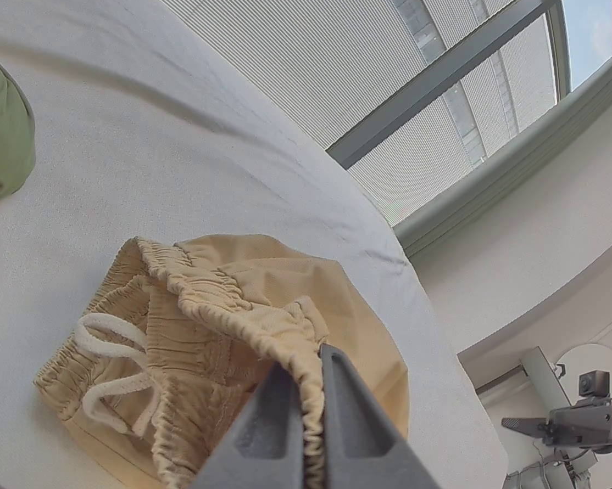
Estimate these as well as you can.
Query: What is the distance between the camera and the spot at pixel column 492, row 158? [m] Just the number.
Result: 1.568
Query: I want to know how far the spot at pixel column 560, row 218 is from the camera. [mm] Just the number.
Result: 1543
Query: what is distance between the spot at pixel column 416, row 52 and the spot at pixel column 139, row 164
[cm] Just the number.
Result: 141.0
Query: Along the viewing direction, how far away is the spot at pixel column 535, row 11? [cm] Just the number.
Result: 89.3
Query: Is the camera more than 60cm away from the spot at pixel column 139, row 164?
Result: no
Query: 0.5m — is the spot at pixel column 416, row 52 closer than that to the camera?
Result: no
